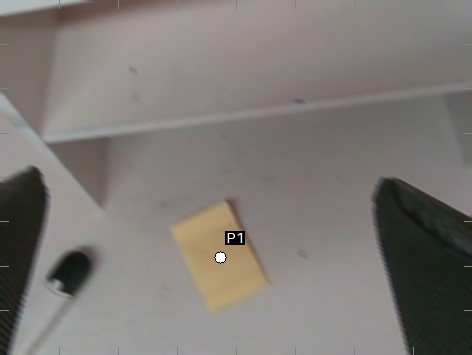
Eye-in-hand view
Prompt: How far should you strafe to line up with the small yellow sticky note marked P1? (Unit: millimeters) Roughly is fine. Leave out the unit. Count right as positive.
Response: +4

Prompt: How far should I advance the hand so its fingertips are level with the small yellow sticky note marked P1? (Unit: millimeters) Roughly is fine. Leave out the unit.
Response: 114

